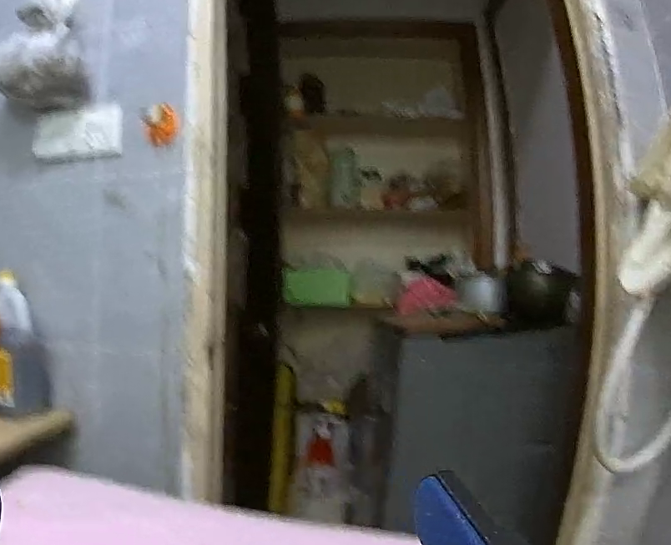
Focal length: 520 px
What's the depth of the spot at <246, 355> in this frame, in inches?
62.8 inches
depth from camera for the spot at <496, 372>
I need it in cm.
115.2 centimetres
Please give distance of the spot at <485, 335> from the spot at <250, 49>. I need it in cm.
119.7 centimetres
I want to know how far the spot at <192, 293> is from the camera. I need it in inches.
31.8 inches
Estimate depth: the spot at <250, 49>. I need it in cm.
164.7 centimetres
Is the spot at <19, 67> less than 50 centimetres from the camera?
no
